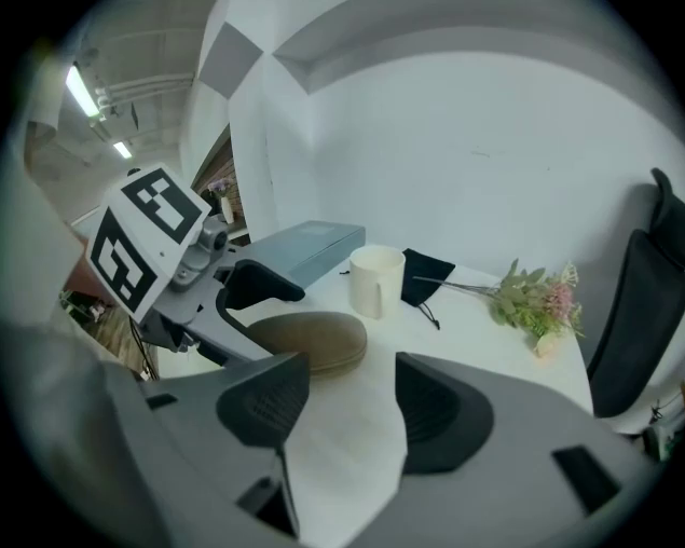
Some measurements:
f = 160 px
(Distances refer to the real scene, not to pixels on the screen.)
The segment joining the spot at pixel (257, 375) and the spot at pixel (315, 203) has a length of 69.8 cm.
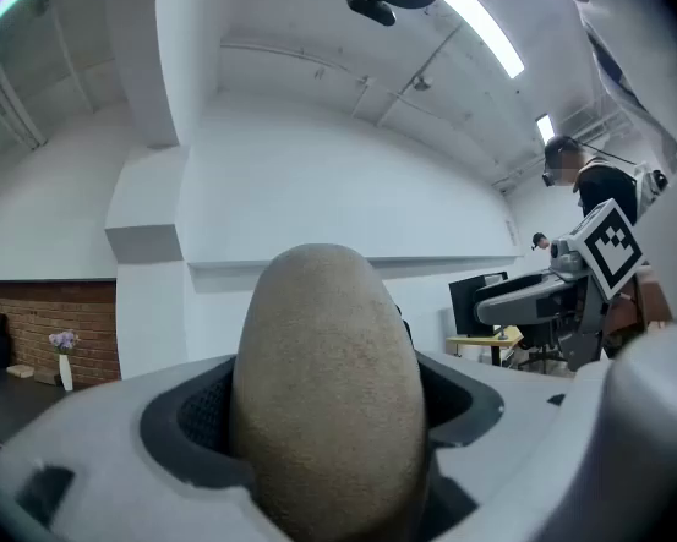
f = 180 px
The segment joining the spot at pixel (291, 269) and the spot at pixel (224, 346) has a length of 113.7 cm.
